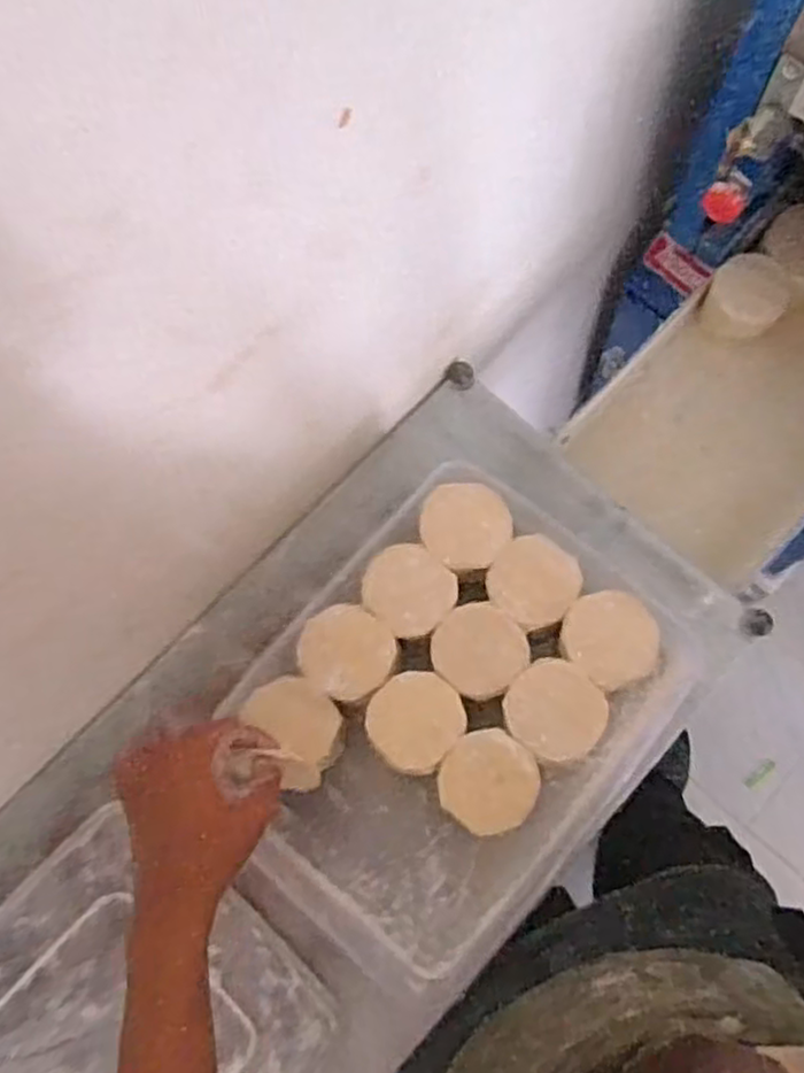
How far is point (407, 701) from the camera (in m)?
0.64
